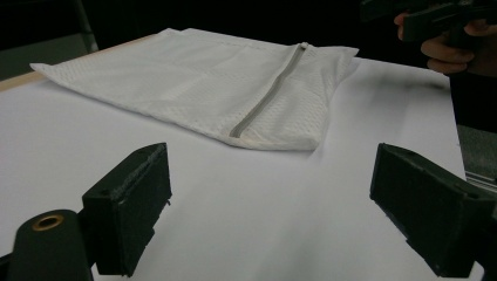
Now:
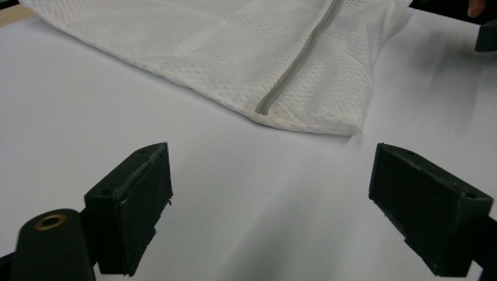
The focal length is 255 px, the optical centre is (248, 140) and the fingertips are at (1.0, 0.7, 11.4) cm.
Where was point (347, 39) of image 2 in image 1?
[305, 79]
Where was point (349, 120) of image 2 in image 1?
[310, 136]
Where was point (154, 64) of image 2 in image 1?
[143, 106]
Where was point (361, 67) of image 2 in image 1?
[317, 98]
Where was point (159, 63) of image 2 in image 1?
[147, 105]
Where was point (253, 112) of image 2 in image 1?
[228, 137]
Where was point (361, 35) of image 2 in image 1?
[316, 75]
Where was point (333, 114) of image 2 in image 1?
[294, 131]
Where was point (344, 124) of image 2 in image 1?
[304, 139]
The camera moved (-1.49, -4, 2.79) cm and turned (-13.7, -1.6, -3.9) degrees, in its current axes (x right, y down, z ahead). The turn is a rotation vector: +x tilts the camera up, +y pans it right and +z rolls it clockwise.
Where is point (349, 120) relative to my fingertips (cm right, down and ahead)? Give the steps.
In image 1: (310, 136)
Lens distortion: small
Without the rotation = (310, 136) rotated by (13.7, 1.6, 3.9) degrees = (322, 78)
Disparity in y = 78 − 120 = -42 px
Pixels from centre = 78 − 140 = -62 px
Depth = (focal length × move down − pixels from centre × move ahead) ÷ disparity = (255 × (-4) − (-62) × 2.79) ÷ (-42) = (-1020 − (-172.98)) ÷ (-42) = -847.02 ÷ (-42) = 20.2 cm
Right of the camera = (x − centre x) × depth ÷ focal length = (349 − 248) × 20.2 ÷ 255 = 8.0 cm
Down from the camera = (y − centre y) × depth ÷ focal length = (120 − 140) × 20.2 ÷ 255 = -1.6 cm
Offset = (right, down, depth) − fingertips = (8.0, -1.6, 20.2) − (1.0, 0.7, 11.4) = (7.0, -2.3, 8.8) cm
Between the fingers? no
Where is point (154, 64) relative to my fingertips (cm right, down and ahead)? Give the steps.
In image 1: (143, 106)
Lens distortion: small
Without the rotation = (143, 106) rotated by (13.7, 1.6, 3.9) degrees = (149, 34)
Disparity in y = 34 − 64 = -30 px
Pixels from centre = 34 − 140 = -106 px
Depth = (focal length × move down − pixels from centre × move ahead) ÷ disparity = (255 × (-4) − (-106) × 2.79) ÷ (-30) = (-1020 − (-295.74)) ÷ (-30) = -724.26 ÷ (-30) = 24.1 cm
Right of the camera = (x − centre x) × depth ÷ focal length = (154 − 248) × 24.1 ÷ 255 = -8.9 cm
Down from the camera = (y − centre y) × depth ÷ focal length = (64 − 140) × 24.1 ÷ 255 = -7.2 cm
Offset = (right, down, depth) − fingertips = (-8.9, -7.2, 24.1) − (1.0, 0.7, 11.4) = (-9.9, -7.9, 12.7) cm
Between the fingers? no
